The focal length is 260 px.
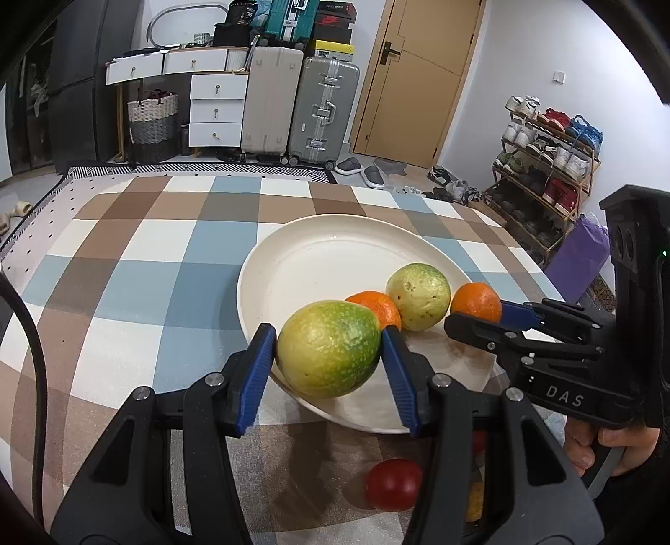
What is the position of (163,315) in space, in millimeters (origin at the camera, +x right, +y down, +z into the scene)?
(-116, 37, 153)

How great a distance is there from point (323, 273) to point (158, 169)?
5.128ft

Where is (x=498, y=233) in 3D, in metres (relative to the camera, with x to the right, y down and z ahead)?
(0.311, -0.052, 0.395)

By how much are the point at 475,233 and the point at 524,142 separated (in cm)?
134.0

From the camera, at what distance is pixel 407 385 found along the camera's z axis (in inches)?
3.13

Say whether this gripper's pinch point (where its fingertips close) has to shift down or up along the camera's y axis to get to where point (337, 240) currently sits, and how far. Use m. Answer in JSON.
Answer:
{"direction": "up", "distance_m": 0.056}

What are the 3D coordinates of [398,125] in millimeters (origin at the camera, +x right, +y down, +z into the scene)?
(615, -1189, 1959)

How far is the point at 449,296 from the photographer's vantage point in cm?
16.4

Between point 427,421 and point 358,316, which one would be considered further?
point 358,316

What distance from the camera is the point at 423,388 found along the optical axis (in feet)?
0.246

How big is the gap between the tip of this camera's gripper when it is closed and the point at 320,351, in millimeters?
31

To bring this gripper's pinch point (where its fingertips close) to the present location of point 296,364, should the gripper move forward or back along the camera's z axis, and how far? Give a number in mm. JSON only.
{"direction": "back", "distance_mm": 30}

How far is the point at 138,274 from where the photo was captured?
171 millimetres

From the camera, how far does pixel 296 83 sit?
4.032ft

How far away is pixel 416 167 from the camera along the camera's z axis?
2226 mm

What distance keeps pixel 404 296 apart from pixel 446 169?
2249 millimetres

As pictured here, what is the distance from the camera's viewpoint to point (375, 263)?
0.779 feet

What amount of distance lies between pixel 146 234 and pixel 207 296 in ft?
0.357

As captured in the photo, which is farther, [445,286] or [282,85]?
[282,85]

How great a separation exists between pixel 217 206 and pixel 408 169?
2137 mm

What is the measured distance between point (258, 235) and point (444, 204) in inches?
13.36

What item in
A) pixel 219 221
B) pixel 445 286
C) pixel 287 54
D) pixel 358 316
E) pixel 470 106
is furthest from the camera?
pixel 470 106

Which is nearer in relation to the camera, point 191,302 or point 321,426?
point 321,426

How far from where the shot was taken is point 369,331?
0.366 feet

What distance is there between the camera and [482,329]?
0.441 feet

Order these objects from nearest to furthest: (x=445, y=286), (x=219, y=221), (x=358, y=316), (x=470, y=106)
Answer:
1. (x=358, y=316)
2. (x=445, y=286)
3. (x=219, y=221)
4. (x=470, y=106)

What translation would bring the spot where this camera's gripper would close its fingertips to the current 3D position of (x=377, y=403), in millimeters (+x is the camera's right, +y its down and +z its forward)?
(31, 51, 7)
